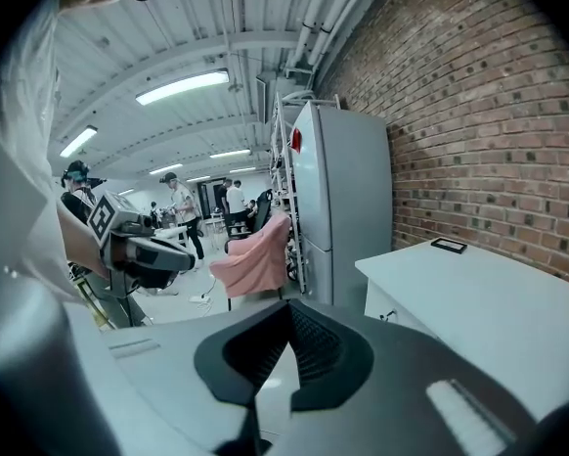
Give me the depth of point x=176, y=138. (in m) Round it. Digits only.
2.6
Who is nearer to the camera, point x=397, y=295 or point x=216, y=122?
point x=397, y=295
What's the depth of point x=413, y=215 in this frame in m? Round it. Digits only.
0.8
From the camera's point of view, is point x=284, y=225 more than 2m away? (yes/no)
No.
What depth does the camera see point x=234, y=151 at in m? Round it. Digits only.
3.7
Say the depth of point x=206, y=172. (in m) Round it. Digits only.
3.9
